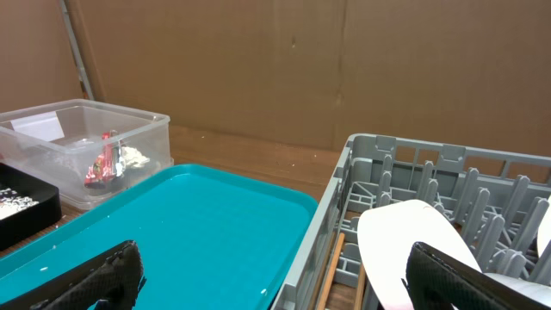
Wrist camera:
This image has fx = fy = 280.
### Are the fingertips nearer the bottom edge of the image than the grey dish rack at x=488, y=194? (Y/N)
Y.

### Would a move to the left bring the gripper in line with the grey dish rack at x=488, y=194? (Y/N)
N.

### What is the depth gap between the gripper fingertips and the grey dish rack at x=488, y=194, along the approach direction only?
Approx. 197 millimeters.

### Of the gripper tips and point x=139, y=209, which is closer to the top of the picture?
Point x=139, y=209.

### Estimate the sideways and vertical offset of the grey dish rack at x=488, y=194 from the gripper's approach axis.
Right 244 millimeters, down 101 millimeters.

